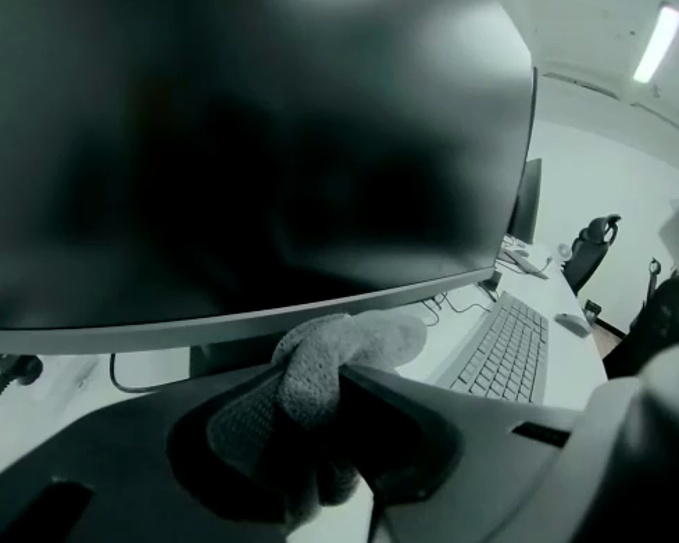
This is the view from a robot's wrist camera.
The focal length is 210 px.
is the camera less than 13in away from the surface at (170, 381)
Yes.

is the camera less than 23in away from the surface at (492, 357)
Yes.

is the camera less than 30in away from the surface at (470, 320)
Yes.

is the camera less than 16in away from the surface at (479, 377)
Yes.

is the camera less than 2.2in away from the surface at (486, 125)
No.

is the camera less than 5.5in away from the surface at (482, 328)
No.

